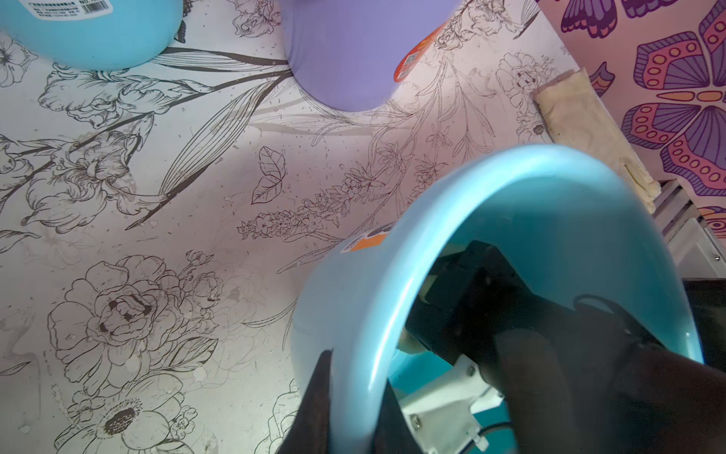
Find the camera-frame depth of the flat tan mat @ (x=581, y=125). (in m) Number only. 0.413
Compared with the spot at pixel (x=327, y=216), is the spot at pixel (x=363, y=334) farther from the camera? No.
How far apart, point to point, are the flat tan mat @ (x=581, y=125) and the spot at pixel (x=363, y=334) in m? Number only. 0.540
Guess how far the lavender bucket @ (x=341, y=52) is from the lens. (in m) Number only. 0.235
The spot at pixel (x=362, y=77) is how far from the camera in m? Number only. 0.264
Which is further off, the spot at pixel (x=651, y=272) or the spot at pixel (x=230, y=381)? spot at pixel (x=230, y=381)
